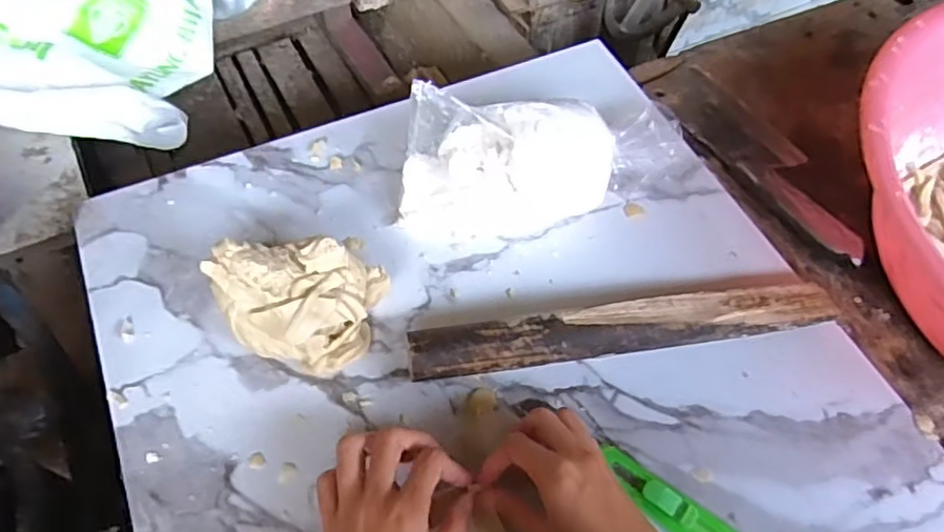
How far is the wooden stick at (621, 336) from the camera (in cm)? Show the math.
Endpoints: (409, 358), (828, 297)
Physical size: about 29.9 cm
Apparent size = sqrt((828 - 409)^2 + (358 - 297)^2) = 423 px
Focal length: about 650 px
Depth = focal length * physical size / apparent size = 650 * 29.9 / 423 = 45.9 cm
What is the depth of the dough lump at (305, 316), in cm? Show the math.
Endpoints: (209, 284), (390, 284)
Physical size: about 12.5 cm
Apparent size = 390 - 209 = 181 px
Depth = focal length * physical size / apparent size = 650 * 12.5 / 181 = 44.9 cm
